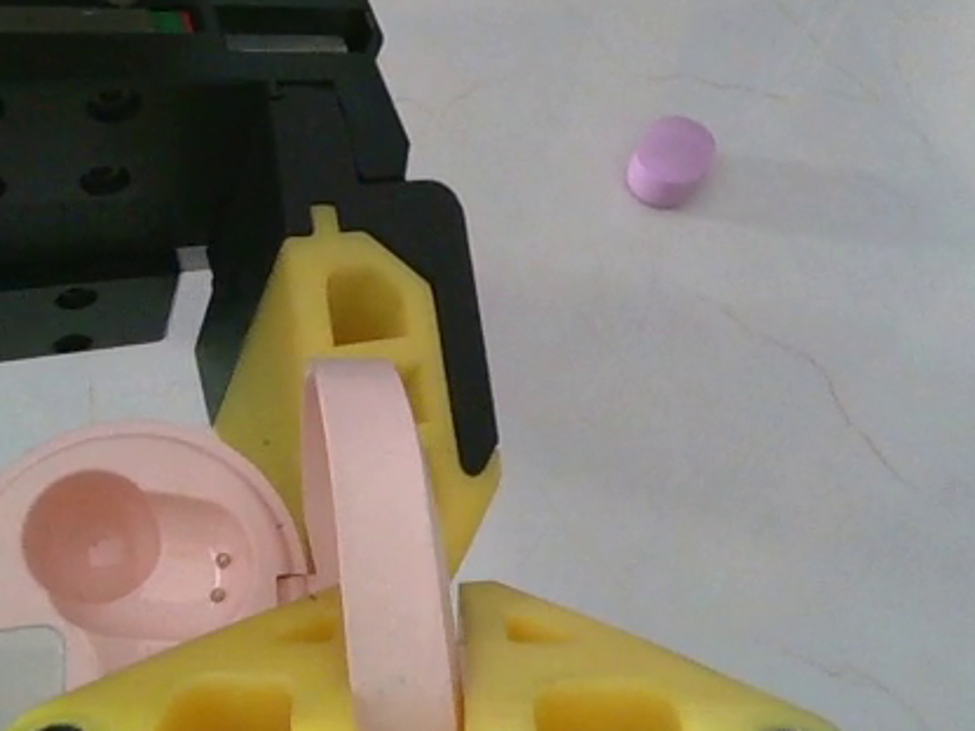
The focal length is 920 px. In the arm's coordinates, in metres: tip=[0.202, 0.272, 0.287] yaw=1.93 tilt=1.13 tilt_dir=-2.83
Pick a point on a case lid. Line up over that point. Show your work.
Case lid: at (378, 509)
Spot straight below the gripper: (421, 626)
Error right in the picture ≈ -0.006 m
Error up in the picture ≈ 0.002 m
Picture right, in the arm's axes = (cos(yaw), sin(yaw)) = (cos(1.93), sin(1.93)) = (-0.352, 0.936)
Picture up, in the arm's axes = (-sin(yaw), cos(yaw)) = (-0.936, -0.352)
Move = error right * picture right + error up * picture up = -0.006 * (-0.352, 0.936) + 0.002 * (-0.936, -0.352) = (0.000, -0.006) m
Goal = tip + move = (0.202, 0.272) + (0.000, -0.006) = (0.202, 0.266) m
Length of the move = sqrt(0.000^2 + (-0.006)^2) = 0.006 m
Lined up already (within 0.02 m)? 0.006 < 0.02, so yes
